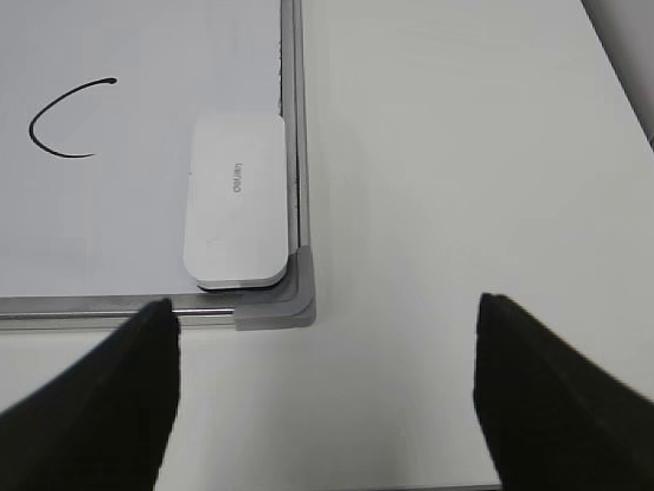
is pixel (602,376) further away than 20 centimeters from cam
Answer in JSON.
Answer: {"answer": false}
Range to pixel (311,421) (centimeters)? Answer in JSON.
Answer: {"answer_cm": 33}
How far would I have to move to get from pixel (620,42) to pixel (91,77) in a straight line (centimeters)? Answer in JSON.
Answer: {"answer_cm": 45}
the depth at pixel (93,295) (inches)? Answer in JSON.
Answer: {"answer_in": 14}
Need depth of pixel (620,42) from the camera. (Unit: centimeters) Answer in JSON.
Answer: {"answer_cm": 51}
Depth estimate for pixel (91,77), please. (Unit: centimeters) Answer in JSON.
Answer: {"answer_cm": 45}
